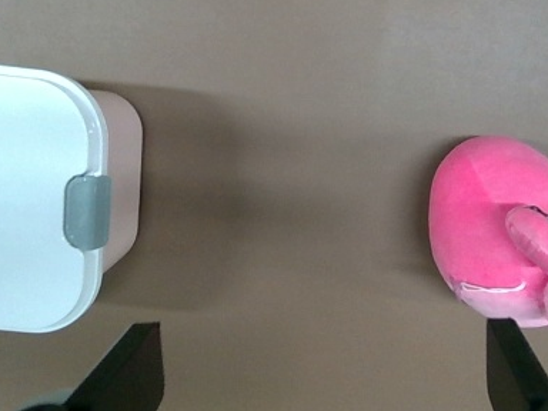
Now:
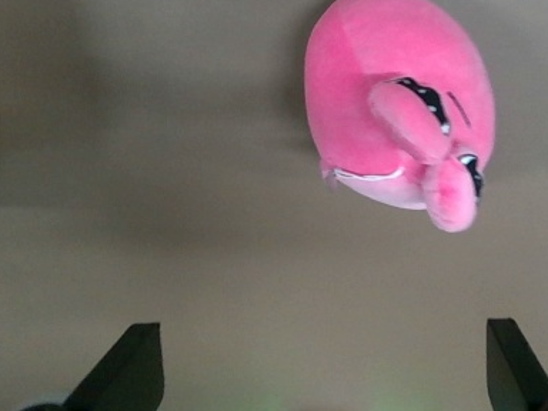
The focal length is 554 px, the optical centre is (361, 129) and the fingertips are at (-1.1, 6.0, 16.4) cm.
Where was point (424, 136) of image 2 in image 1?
out of view
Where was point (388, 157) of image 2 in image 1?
[513, 273]
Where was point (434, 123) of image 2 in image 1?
out of view
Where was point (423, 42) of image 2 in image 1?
[539, 180]
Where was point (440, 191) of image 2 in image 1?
out of view
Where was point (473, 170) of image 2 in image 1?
out of view
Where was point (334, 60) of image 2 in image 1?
[464, 191]
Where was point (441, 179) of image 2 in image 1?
out of view
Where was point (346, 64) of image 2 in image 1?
[475, 194]
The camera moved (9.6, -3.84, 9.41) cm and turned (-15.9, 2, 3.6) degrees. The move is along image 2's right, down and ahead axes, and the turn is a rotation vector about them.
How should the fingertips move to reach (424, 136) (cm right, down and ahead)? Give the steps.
Same point in image 1: out of view, so can't triangulate
Depth ≈ 33.0 cm
Right of the camera = (x - centre x) · depth / focal length = (424 - 361) · 33.0 / 554 = 3.8 cm
Down from the camera = (y - centre y) · depth / focal length = (136 - 129) · 33.0 / 554 = 0.4 cm
From the fingertips = (right, down, depth) - fingertips = (3.8, 0.4, 33.0) - (-1.1, 6.0, 16.4) = (4.9, -5.6, 16.6) cm
Between the fingers? no
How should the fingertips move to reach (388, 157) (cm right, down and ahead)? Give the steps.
Same point in image 1: (513, 273)
Lens distortion: small
With the camera's turn undone = (513, 273) rotated by (15.9, -2, -3.6) degrees = (492, 107)
Disparity in x = 492 - 388 = 104 px
Pixels from centre = 492 - 361 = 131 px
Depth = (focal length · move right - pixels from centre · move ahead) / disparity = (554 · 9.6 - 131 · 9.41) / 104 = (5318.4 - 1232.71) / 104 = 4085.69 / 104 = 39.3 cm
Right of the camera = (x - centre x) · depth / focal length = (388 - 361) · 39.3 / 554 = 1.9 cm
Down from the camera = (y - centre y) · depth / focal length = (157 - 129) · 39.3 / 554 = 2.0 cm
From the fingertips = (right, down, depth) - fingertips = (1.9, 2.0, 39.3) - (-1.1, 6.0, 16.4) = (3.0, -4.0, 22.9) cm
Between the fingers? no
